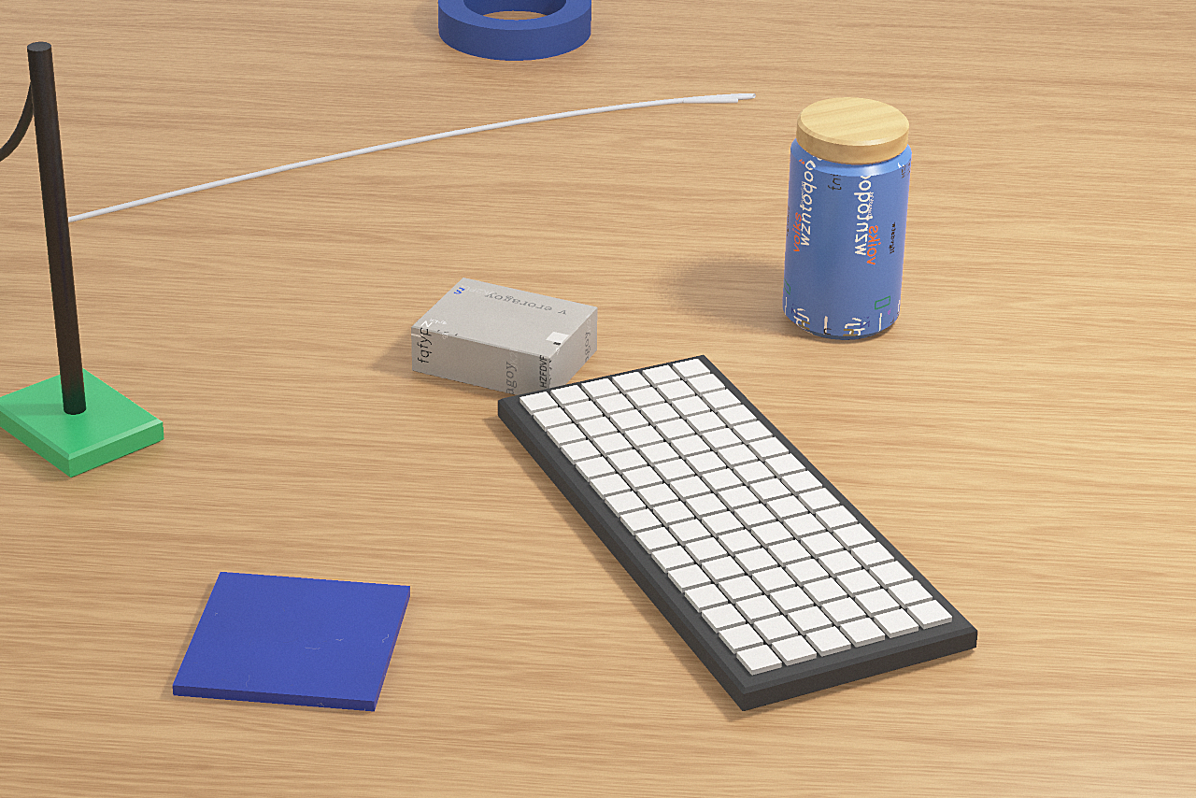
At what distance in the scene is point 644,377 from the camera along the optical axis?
1.55 m

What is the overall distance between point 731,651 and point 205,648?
25.7 centimetres

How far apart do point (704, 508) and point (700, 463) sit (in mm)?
46

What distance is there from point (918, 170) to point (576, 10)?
316 millimetres

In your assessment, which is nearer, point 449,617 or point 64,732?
point 64,732

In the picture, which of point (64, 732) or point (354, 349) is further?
point (354, 349)

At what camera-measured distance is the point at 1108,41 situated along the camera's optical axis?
2.02 meters

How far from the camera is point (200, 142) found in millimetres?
1845

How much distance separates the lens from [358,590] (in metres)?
1.37

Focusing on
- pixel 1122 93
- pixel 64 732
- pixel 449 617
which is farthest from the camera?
pixel 1122 93

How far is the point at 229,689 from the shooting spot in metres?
1.30

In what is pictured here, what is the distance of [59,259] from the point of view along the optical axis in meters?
1.45

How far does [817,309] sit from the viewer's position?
5.265 feet

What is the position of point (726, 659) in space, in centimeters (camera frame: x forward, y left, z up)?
(131.2, -6.2, -12.6)

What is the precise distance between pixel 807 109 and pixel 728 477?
10.09 inches

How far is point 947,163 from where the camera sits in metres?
1.83

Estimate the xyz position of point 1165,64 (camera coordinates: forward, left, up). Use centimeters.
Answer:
(197.9, -41.3, 24.3)
